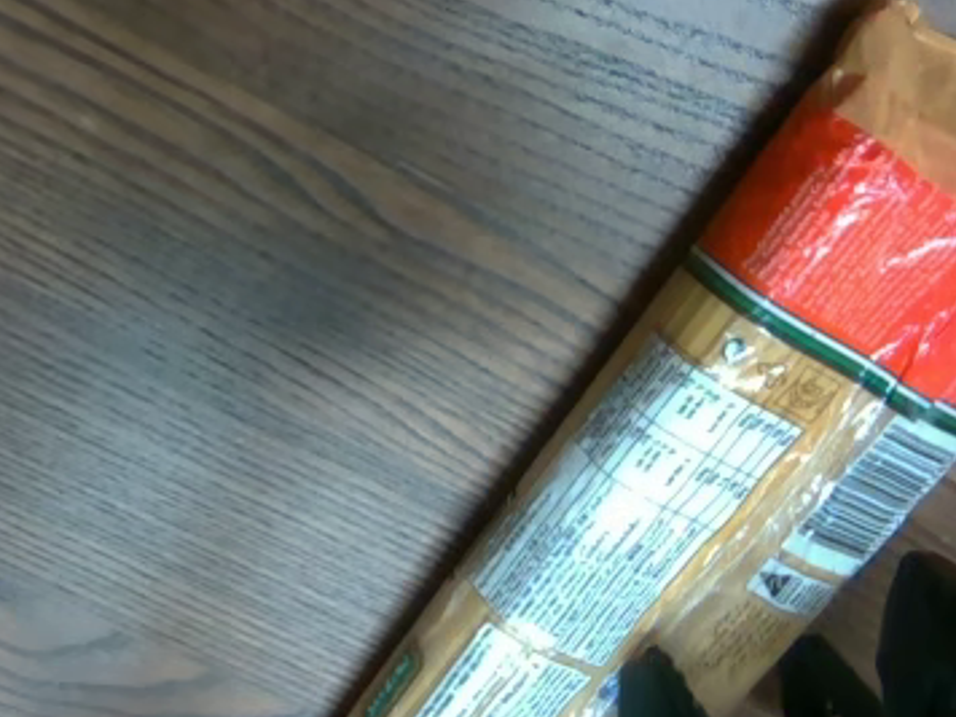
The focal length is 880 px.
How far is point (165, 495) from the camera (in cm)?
24.3
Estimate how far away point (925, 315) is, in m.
0.185
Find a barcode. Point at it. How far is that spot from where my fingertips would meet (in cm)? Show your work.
Where the fingertips would meet: at (395, 600), depth ≈ 9.5 cm
Barcode: at (914, 452), depth ≈ 20.0 cm
Forward = object depth − fingertip depth = 20.0 − 9.5 = 10.5 cm
Right of the fingertips ≈ 11.9 cm
Down from the fingertips ≈ 0.3 cm
Total distance = √(forward² + right² + down²) = √(10.5² + 11.9² + 0.3²) = 15.9 cm
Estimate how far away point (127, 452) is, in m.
0.238
